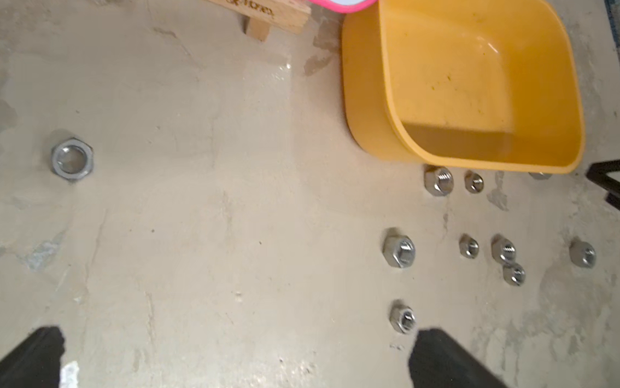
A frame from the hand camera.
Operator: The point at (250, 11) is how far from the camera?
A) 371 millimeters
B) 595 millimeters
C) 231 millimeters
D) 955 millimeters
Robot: C
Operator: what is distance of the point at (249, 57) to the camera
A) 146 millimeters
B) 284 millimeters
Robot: B
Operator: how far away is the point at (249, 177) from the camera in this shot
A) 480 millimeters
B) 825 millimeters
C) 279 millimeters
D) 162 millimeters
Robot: C
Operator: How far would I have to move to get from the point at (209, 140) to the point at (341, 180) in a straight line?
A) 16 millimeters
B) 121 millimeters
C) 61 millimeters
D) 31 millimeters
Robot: B
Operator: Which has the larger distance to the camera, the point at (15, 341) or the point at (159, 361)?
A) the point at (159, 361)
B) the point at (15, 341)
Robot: A
